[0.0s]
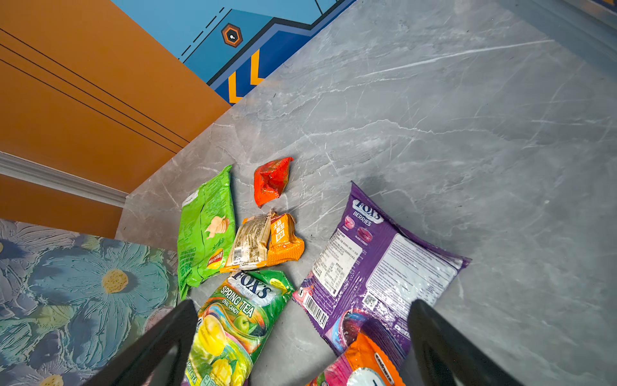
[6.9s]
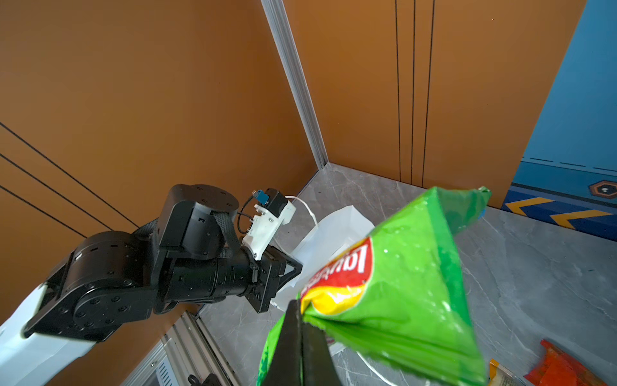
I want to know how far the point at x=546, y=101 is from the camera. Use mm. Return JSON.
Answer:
{"result_mm": 406}
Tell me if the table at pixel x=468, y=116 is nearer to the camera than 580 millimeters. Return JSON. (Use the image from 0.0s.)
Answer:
{"result": true}
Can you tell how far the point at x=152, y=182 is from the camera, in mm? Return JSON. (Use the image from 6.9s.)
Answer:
{"result_mm": 538}
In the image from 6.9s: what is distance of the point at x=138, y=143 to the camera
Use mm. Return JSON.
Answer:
{"result_mm": 499}
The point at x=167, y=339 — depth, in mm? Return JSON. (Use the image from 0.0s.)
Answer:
{"result_mm": 76}
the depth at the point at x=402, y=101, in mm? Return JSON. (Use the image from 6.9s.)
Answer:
{"result_mm": 584}
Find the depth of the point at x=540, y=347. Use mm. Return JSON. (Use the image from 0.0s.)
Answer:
{"result_mm": 166}
